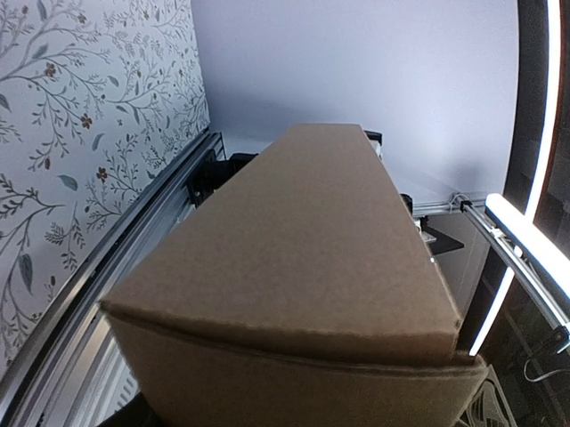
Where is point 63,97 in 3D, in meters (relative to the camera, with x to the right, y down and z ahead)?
(-0.216, -0.111, 0.233)

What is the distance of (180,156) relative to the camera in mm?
541

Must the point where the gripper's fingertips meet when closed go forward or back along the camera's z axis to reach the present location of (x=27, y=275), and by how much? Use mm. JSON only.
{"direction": "forward", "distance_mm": 89}

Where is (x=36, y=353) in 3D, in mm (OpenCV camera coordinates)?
(-203, 119, 174)

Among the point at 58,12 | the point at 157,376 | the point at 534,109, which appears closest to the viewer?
the point at 157,376

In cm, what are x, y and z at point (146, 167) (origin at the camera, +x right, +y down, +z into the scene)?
(-19.6, -6.0, 40.8)

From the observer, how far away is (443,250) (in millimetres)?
807

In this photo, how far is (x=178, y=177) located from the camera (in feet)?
1.72

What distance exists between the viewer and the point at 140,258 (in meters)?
0.37

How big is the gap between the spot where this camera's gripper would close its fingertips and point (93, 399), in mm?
265

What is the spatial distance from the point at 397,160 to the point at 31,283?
86.4 centimetres

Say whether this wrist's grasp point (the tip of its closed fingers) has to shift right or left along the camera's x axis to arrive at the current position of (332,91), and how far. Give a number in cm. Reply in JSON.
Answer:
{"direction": "right", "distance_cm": 13.1}

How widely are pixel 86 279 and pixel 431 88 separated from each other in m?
0.88

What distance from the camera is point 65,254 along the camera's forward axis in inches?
9.14

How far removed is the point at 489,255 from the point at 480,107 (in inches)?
100.65

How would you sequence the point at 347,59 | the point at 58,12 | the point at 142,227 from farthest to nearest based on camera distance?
the point at 347,59 → the point at 142,227 → the point at 58,12

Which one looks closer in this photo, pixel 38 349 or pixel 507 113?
pixel 38 349

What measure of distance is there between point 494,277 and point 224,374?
133.43 inches

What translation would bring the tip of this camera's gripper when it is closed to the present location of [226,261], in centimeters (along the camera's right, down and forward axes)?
(-1.1, -4.2, -3.4)

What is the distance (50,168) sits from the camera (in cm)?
21.9

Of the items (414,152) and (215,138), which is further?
(414,152)

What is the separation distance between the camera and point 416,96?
74.4 centimetres

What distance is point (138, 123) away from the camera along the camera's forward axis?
1.274 ft

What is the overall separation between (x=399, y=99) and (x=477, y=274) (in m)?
2.86

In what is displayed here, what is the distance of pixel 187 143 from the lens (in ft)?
1.91

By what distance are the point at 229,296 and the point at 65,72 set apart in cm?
31.8

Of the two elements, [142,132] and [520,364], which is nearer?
[142,132]
